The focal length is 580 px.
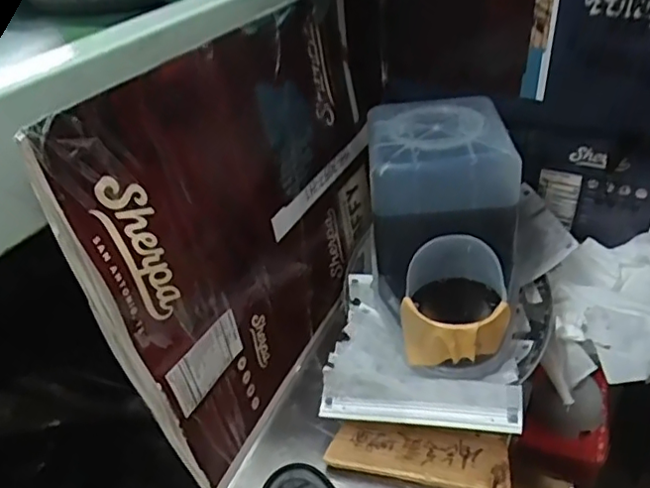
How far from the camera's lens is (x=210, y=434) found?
0.480 metres

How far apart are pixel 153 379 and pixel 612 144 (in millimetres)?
520

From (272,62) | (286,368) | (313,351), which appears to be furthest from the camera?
(313,351)

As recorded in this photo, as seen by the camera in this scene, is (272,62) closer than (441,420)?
No

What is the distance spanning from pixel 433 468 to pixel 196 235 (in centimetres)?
26.6

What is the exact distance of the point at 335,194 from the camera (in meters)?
0.648

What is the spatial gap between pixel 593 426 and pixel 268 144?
570mm

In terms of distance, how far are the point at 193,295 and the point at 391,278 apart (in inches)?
7.57

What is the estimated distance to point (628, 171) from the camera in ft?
2.017

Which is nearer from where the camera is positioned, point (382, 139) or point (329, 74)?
point (382, 139)

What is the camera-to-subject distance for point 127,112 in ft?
1.291

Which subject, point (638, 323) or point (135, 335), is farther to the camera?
point (638, 323)

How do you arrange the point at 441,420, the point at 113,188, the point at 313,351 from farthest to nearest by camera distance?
the point at 313,351
the point at 441,420
the point at 113,188

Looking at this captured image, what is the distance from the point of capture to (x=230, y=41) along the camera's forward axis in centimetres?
46.9

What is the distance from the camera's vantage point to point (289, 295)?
0.591 metres

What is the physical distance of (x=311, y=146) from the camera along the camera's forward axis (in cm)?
59.1

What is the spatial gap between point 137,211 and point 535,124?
443 mm

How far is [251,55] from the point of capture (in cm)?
49.3

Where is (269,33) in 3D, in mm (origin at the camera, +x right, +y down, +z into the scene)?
(-46, -176, 503)

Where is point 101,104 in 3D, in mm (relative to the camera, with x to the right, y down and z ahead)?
(-135, -84, 374)

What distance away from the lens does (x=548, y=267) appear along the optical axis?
589mm

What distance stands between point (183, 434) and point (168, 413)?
2.4 centimetres

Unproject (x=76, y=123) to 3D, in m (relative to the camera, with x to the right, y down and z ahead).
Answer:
(-0.143, -0.069, 0.358)
